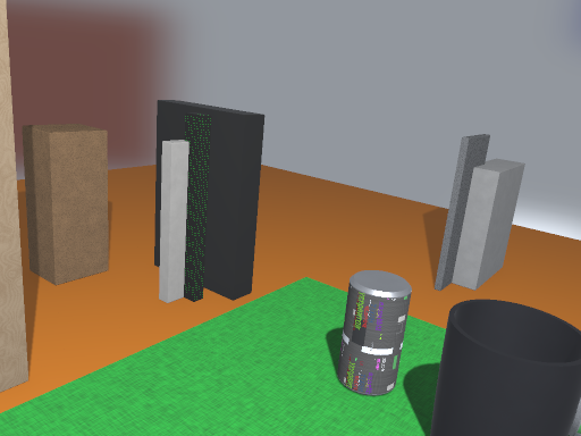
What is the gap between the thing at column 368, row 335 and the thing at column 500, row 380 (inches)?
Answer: 2.1in
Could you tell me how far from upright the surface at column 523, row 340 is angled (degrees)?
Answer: 1 degree
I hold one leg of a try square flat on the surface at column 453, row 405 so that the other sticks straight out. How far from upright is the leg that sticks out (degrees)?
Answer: 88 degrees
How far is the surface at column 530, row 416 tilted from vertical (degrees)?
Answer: 1 degree
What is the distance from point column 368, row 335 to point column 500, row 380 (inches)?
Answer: 6.0in
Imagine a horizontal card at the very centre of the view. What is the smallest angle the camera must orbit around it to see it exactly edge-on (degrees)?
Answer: 16 degrees
